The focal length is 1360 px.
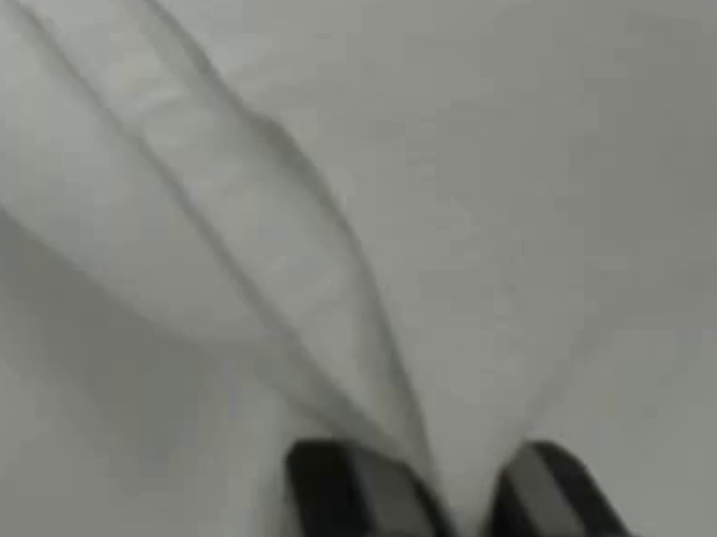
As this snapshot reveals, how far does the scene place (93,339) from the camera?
1.034 ft

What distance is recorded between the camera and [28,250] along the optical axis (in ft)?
1.015

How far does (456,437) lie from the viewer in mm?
164

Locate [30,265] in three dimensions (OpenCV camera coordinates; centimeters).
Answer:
(-7.6, -0.1, 31.0)

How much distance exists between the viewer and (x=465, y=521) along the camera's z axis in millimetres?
153

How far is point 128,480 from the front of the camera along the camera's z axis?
0.323m

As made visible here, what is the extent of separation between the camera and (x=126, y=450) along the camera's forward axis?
322 mm

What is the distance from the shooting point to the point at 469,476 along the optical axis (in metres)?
0.155

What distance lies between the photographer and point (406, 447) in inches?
6.59

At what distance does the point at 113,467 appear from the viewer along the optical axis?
322 mm
